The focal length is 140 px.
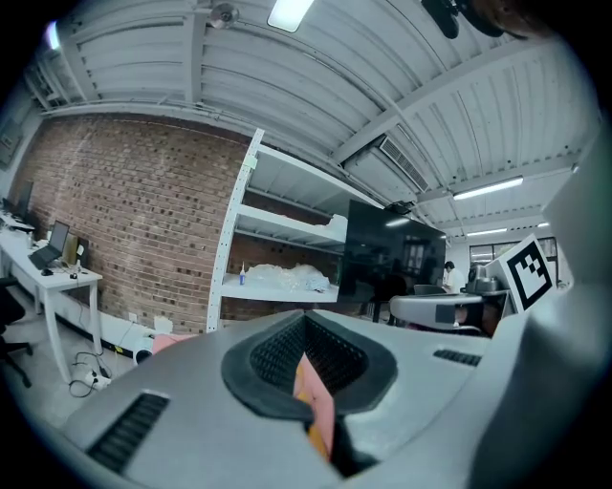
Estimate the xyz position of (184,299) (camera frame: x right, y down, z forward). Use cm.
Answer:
(-106.6, 50.4, 100.3)

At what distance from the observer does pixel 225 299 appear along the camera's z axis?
1.169 metres

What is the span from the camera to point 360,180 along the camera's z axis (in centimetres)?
205.8

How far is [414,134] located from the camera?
1294mm

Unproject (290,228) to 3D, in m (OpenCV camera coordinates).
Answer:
(-0.093, -0.086, 0.889)

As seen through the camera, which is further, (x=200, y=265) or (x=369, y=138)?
(x=369, y=138)

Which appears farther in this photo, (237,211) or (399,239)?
(399,239)

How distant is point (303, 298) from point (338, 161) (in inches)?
75.97

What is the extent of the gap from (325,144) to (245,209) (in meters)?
1.792

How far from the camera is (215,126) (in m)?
1.200

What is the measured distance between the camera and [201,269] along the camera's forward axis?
3.632ft

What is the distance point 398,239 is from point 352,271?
0.493 m

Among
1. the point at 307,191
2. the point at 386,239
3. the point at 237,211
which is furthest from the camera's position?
the point at 307,191

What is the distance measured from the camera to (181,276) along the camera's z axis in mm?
1013

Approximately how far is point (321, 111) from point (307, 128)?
1.059 ft

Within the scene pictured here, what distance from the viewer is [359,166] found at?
1768 millimetres

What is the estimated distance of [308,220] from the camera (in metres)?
1.664

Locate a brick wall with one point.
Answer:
(133, 229)
